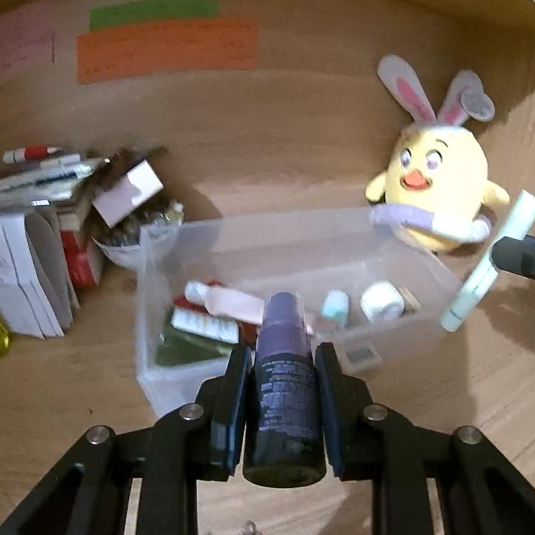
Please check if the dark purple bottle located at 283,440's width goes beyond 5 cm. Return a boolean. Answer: false
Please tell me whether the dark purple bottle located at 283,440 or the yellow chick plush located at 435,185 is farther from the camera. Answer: The farther one is the yellow chick plush.
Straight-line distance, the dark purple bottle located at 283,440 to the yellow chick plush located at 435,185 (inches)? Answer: That's roughly 14.0 in.
